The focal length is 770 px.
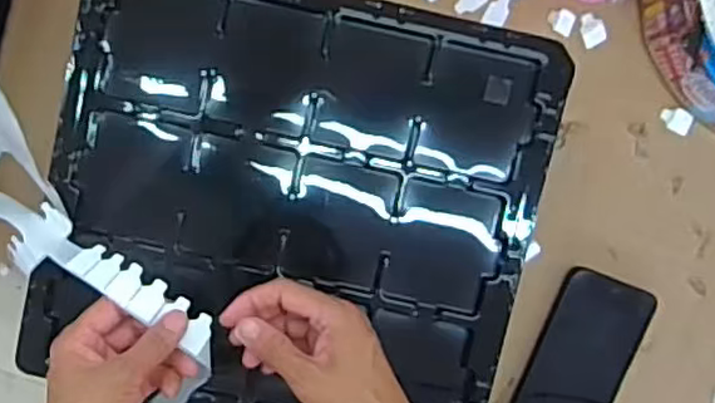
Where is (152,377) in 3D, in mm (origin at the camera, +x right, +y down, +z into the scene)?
(-143, 122, 516)

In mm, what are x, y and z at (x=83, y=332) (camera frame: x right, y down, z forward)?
(-181, 86, 488)

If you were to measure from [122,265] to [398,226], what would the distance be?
0.221 m

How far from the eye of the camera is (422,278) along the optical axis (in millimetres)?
627

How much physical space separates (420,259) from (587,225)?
0.167 m

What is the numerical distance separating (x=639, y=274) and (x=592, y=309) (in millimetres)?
51

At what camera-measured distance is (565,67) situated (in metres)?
0.609

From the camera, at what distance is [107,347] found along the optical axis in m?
0.507

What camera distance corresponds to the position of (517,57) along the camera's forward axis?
61.1 centimetres

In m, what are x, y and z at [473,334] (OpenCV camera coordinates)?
(0.090, 0.105, 0.614)

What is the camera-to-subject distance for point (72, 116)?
23.04 inches

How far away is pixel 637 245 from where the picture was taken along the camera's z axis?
2.311ft

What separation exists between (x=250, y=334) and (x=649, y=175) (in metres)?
0.392

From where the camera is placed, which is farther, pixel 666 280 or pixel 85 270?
pixel 666 280

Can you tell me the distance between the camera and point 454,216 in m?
0.623

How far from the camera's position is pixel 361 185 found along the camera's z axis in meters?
0.621

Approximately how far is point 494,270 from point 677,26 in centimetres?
23.6

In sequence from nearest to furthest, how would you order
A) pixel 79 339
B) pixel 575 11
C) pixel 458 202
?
pixel 79 339, pixel 458 202, pixel 575 11

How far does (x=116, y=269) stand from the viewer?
520mm

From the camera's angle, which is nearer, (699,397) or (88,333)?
(88,333)

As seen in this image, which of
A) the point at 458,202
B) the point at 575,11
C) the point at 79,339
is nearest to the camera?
the point at 79,339

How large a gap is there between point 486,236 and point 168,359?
26.4 centimetres

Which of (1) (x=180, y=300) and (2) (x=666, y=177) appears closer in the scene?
(1) (x=180, y=300)
